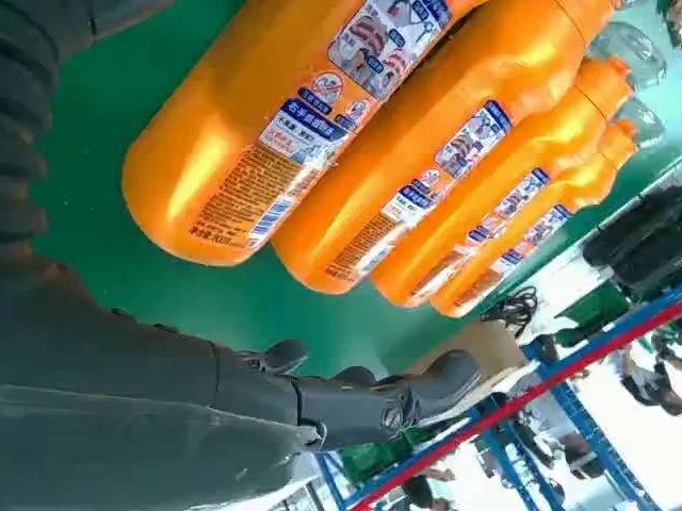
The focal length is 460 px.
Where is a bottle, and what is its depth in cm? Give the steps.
Pixel: (290, 82)
Edge pixels: (223, 33), (345, 144)
Size in pixels = sqrt((345 - 223)^2 + (144 - 33)^2) = 165 px
Real size: about 7.5 cm
Distance = focal length * real size / size in pixels = 460 * 7.5 / 165 = 20.9 cm
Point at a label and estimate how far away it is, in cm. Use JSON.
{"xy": [372, 55], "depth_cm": 20.4}
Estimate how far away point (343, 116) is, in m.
0.220
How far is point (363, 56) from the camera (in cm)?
20.2
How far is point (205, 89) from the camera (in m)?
0.207
